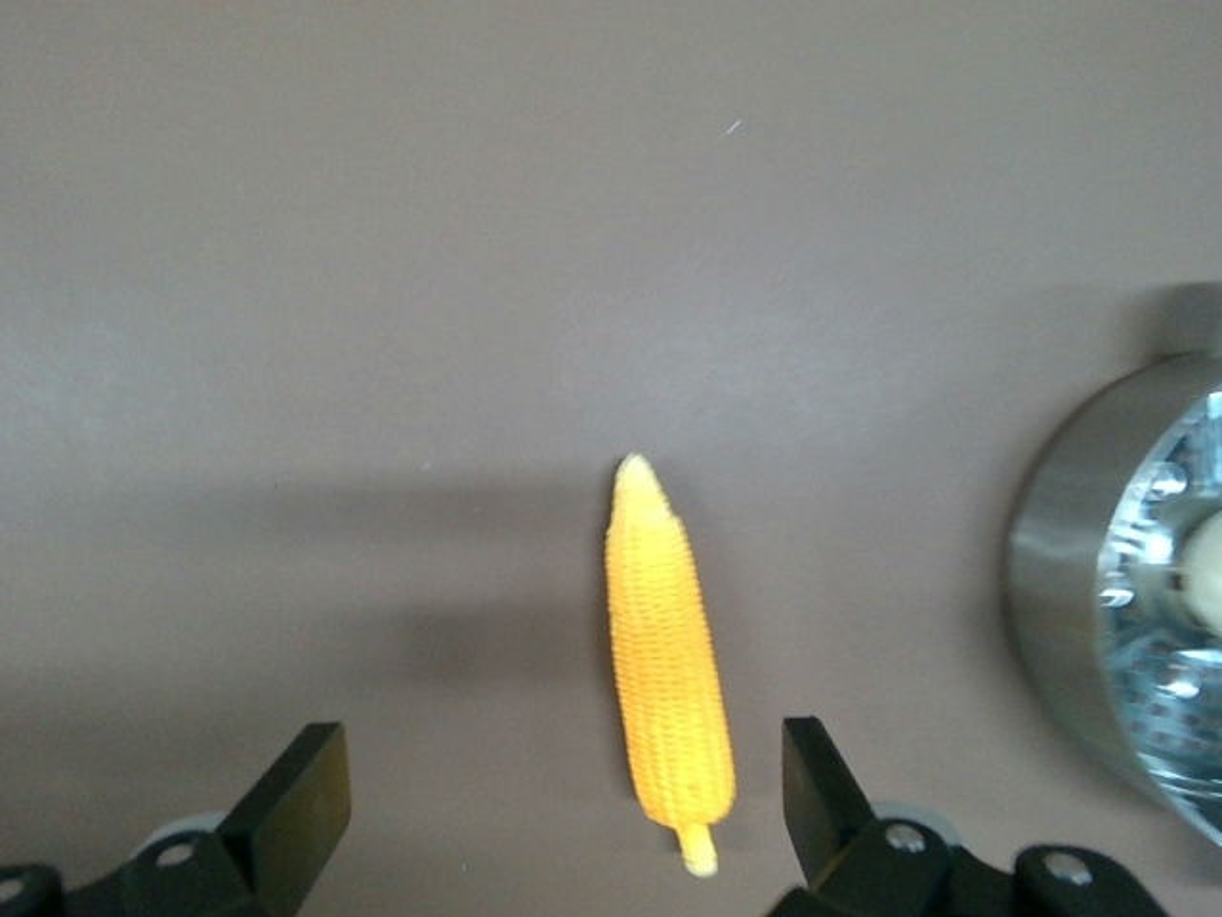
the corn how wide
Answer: 0.046 meters.
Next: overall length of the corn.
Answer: 0.205 meters.
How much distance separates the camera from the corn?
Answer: 0.340 meters.
